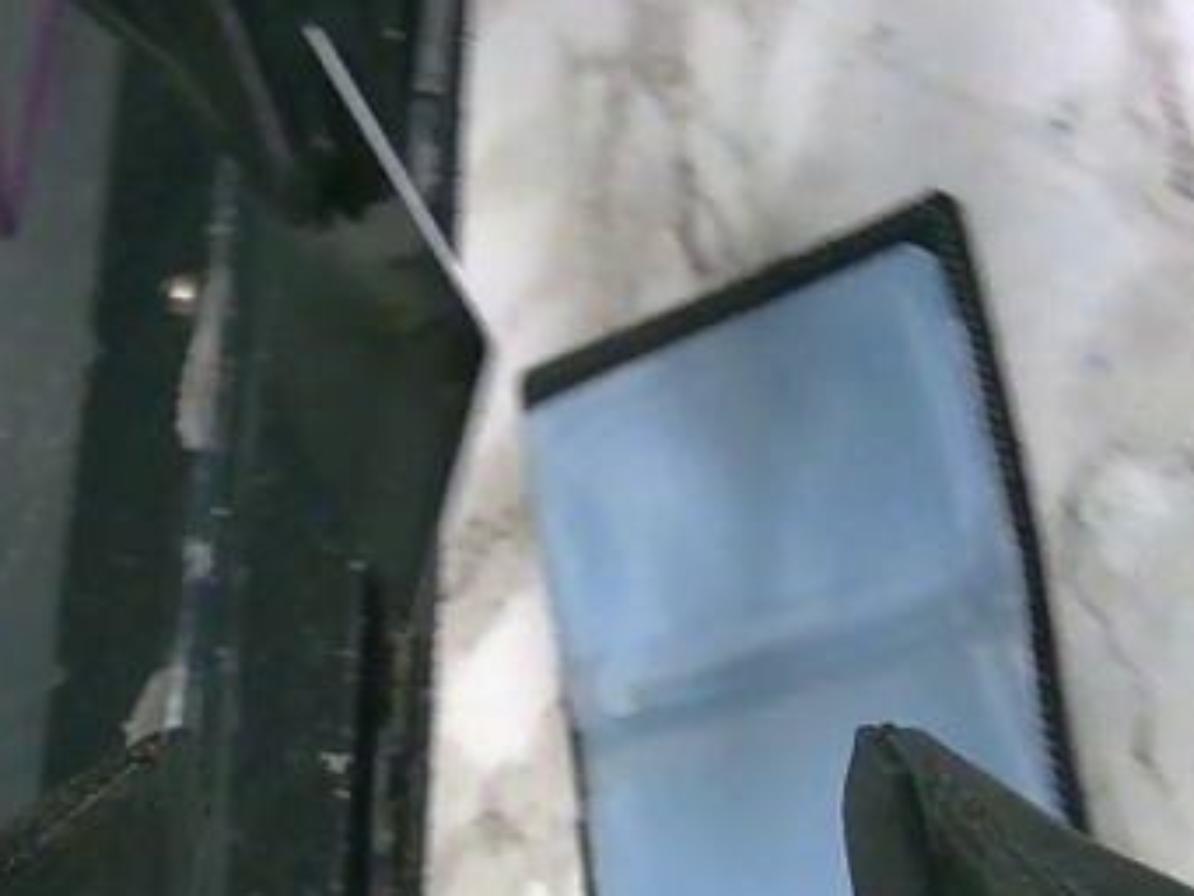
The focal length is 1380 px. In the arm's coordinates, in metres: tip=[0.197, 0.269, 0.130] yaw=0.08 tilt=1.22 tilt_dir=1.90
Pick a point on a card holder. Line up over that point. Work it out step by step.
Card holder: at (779, 474)
Going straight down, the gripper lands at: (936, 841)
Error right in the picture ≈ -0.024 m
Error up in the picture ≈ 0.072 m
Picture right, in the arm's axes = (cos(yaw), sin(yaw)) = (cos(0.08), sin(0.08)) = (0.997, 0.080)
Picture up, in the arm's axes = (-sin(yaw), cos(yaw)) = (-0.080, 0.997)
Move = error right × picture right + error up × picture up = -0.024 × (0.997, 0.080) + 0.072 × (-0.080, 0.997) = (-0.030, 0.070) m
Target = tip + move = (0.197, 0.269) + (-0.030, 0.070) = (0.167, 0.339) m
Length of the move = √((-0.030)² + 0.070²) = 0.076 m
Lined up before moving (within 0.02 m)? 0.076 ≥ 0.02, so no
